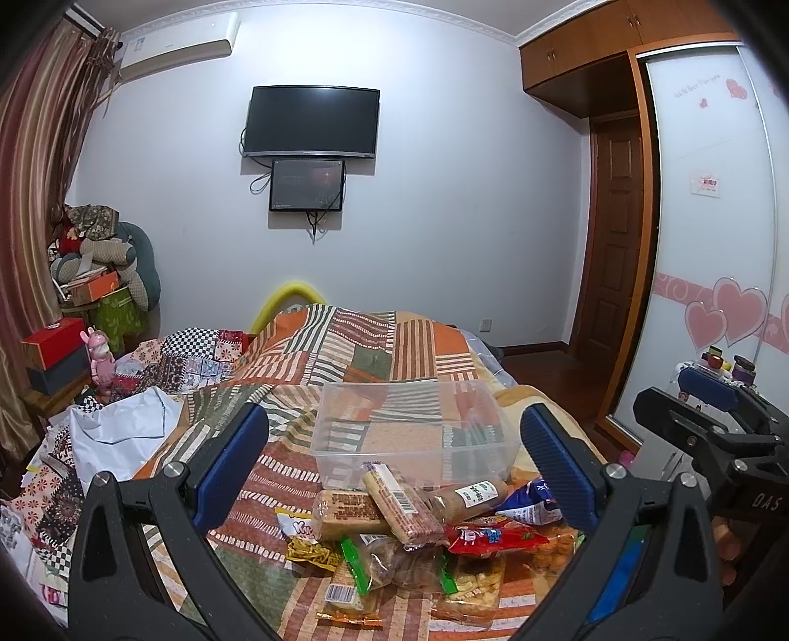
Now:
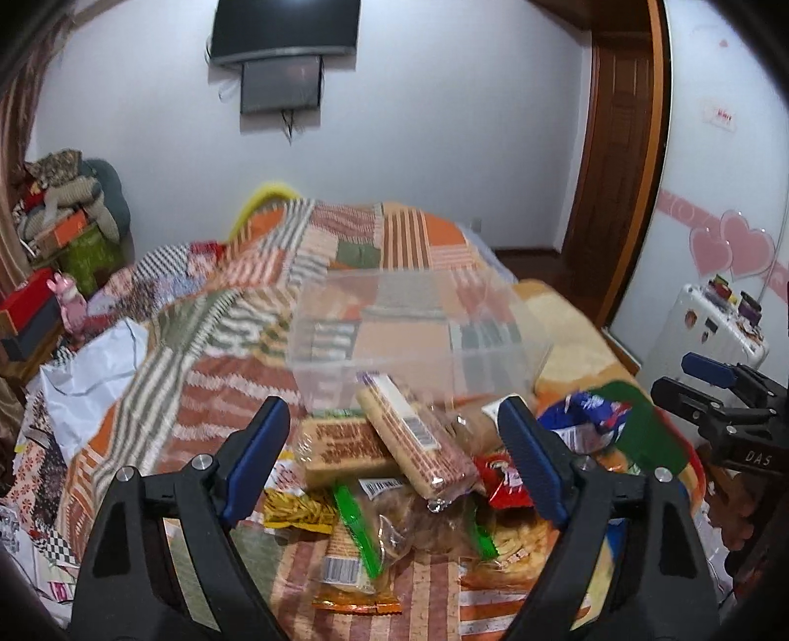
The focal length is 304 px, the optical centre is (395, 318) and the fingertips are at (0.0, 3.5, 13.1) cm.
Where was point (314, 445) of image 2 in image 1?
[329, 507]
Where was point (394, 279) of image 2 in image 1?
[401, 386]
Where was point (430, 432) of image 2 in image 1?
[411, 503]
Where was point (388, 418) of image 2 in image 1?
[382, 492]
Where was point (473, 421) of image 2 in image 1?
[447, 498]
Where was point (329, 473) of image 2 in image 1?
[338, 527]
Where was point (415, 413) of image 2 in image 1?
[402, 490]
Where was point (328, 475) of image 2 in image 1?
[338, 529]
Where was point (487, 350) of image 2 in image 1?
[473, 448]
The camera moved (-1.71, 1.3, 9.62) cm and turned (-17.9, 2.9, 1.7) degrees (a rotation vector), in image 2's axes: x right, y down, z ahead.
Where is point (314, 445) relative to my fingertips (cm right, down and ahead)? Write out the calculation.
In image 1: (329, 507)
Lens distortion: too large to triangulate
Depth: about 18.3 cm
Right of the camera: about -5.4 cm
Down from the camera: about 8.4 cm
Offset = (right, down, depth) - fingertips = (-5.4, 8.4, 18.3) - (0.0, 3.5, 13.1) = (-5.4, 4.9, 5.2) cm
If I closed now, would that point be between the fingertips? no
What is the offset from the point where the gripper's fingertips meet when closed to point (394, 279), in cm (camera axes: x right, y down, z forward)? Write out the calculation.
In image 1: (401, 386)
Lens distortion: too large to triangulate
Depth: about 38.5 cm
Right of the camera = (x - centre x) * depth / focal length = (394 - 395) * 38.5 / 304 = -0.1 cm
Down from the camera = (y - centre y) * depth / focal length = (279 - 318) * 38.5 / 304 = -4.9 cm
Offset = (right, down, depth) - fingertips = (-0.1, -4.9, 38.5) - (0.0, 3.5, 13.1) = (-0.1, -8.4, 25.4) cm
If I closed now, would that point be between the fingertips? no
